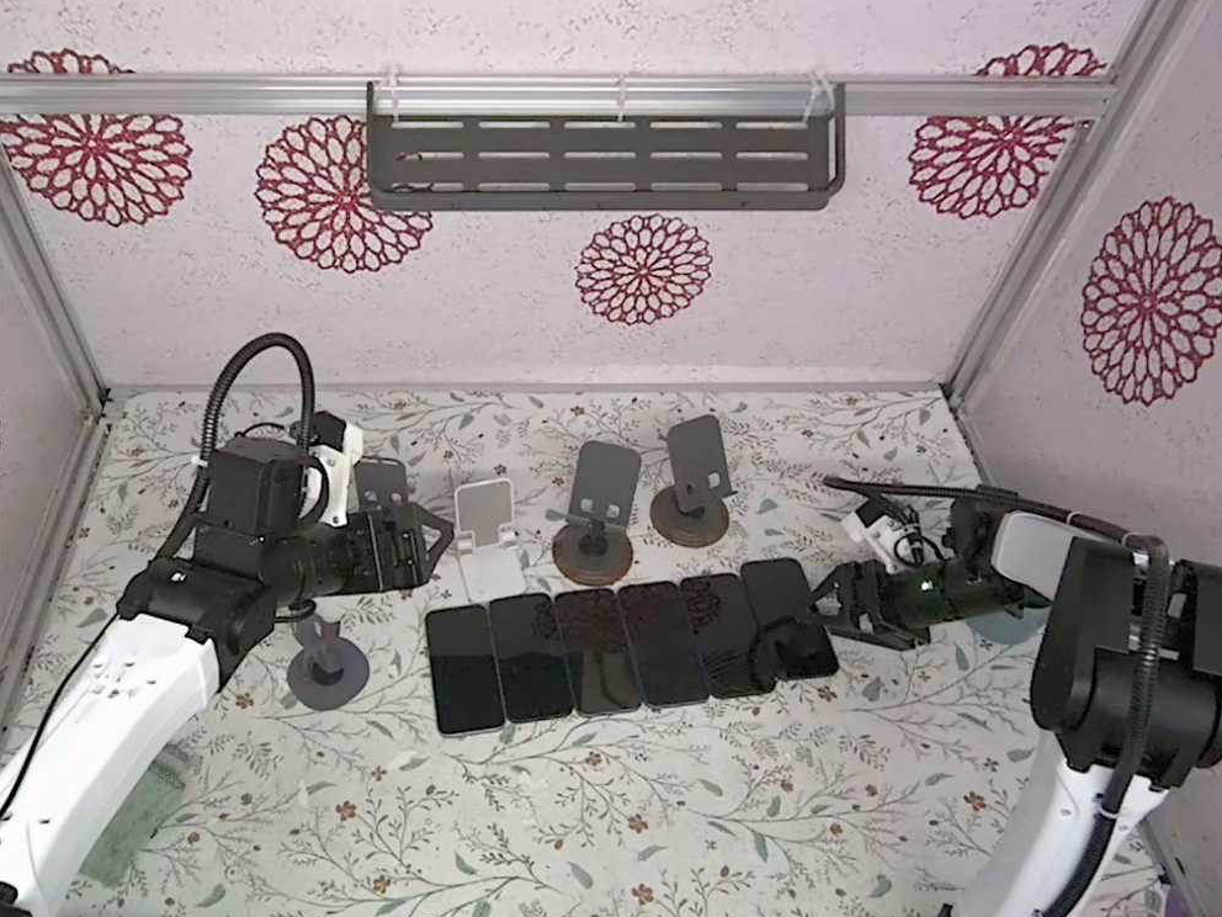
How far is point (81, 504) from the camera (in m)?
1.146
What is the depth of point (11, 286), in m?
1.097
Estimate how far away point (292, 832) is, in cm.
86.7
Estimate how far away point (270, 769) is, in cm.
90.8
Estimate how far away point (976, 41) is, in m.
0.926
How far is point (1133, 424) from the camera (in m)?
0.968
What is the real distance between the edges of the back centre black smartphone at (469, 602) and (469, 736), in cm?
15.4
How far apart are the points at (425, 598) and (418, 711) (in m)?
0.139
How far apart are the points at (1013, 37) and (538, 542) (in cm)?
71.8
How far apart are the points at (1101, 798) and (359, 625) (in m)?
0.687
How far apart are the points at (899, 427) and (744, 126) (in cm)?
46.0
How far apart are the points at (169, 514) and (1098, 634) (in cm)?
93.7
